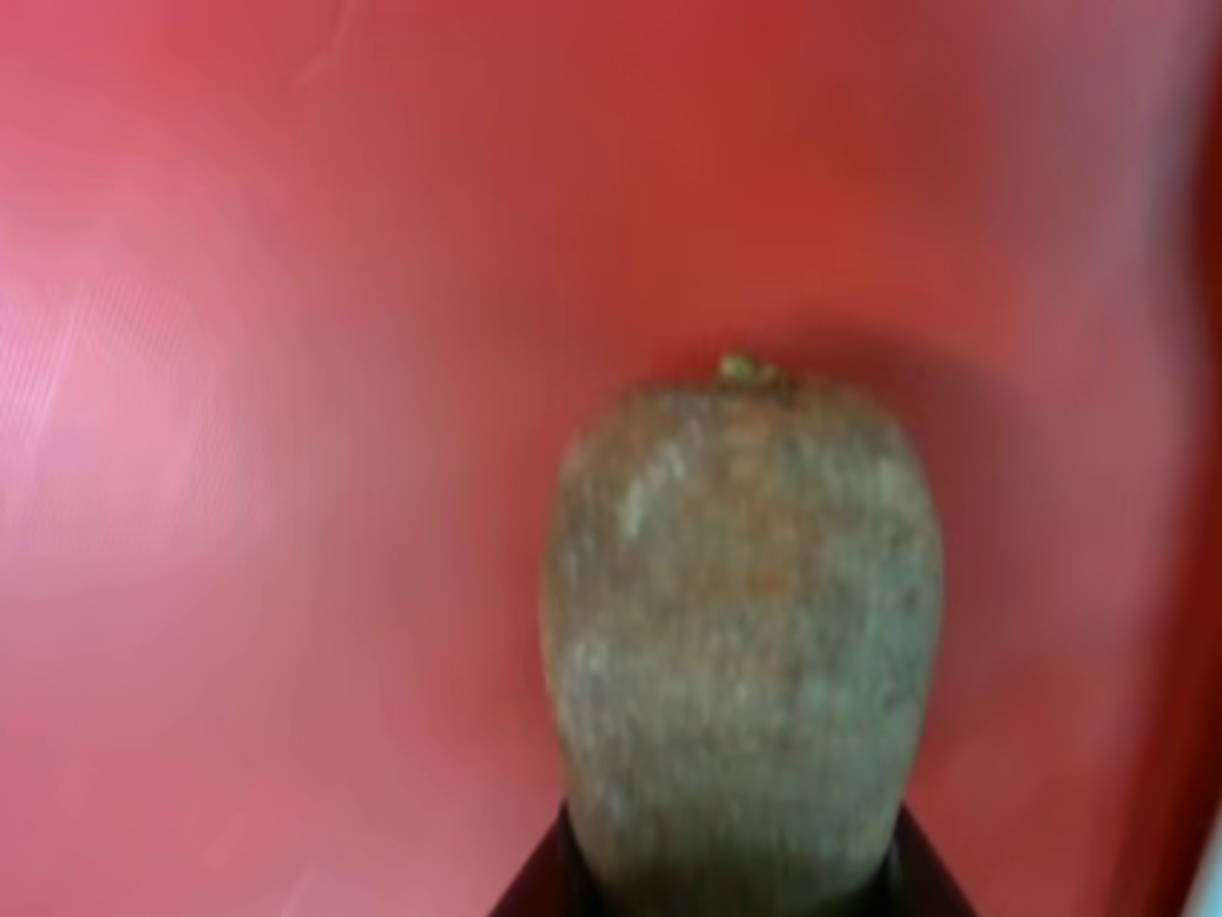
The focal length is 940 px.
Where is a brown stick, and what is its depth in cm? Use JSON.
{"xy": [743, 607], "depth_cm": 7.2}
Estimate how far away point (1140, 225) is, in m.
0.099
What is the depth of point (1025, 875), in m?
0.116
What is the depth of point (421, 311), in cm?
9.3
